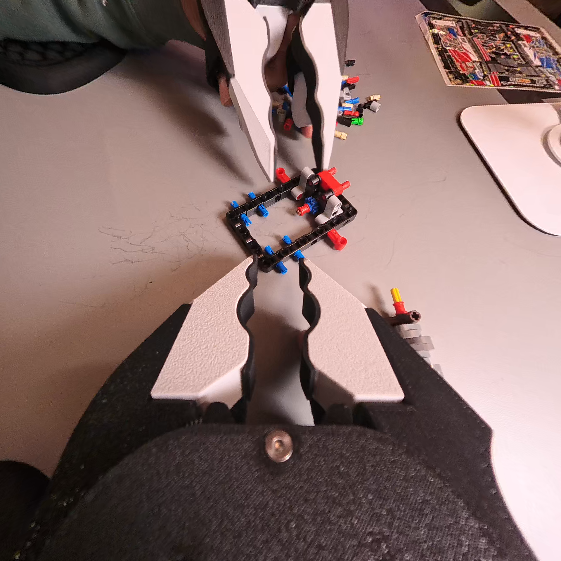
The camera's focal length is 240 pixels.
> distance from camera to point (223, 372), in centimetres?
6.8 centimetres or so.
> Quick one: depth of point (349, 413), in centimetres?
5.8 centimetres.
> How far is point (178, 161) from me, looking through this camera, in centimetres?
I'd say 20.6 centimetres.
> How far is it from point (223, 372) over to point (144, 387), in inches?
It's about 0.8 inches.
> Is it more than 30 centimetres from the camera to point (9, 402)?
no
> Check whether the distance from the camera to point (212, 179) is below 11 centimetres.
no
